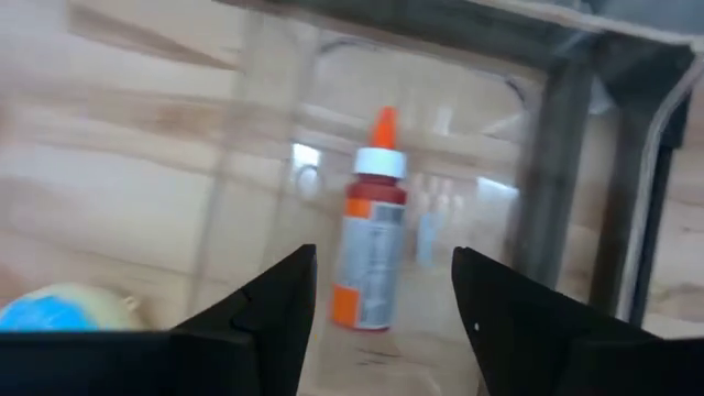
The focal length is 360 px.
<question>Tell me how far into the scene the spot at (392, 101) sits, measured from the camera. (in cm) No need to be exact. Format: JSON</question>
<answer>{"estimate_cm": 22}</answer>
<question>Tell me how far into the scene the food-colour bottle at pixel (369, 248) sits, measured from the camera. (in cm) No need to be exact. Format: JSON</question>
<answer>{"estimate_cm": 18}</answer>
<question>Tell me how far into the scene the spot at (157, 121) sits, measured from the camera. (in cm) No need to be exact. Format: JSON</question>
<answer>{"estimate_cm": 21}</answer>
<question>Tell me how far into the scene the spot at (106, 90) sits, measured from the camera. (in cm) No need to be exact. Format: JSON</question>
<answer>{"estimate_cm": 21}</answer>
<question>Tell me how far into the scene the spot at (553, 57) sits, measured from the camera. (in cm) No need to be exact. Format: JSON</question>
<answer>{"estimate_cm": 21}</answer>
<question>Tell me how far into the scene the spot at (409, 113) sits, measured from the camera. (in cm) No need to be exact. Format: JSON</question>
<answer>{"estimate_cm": 22}</answer>
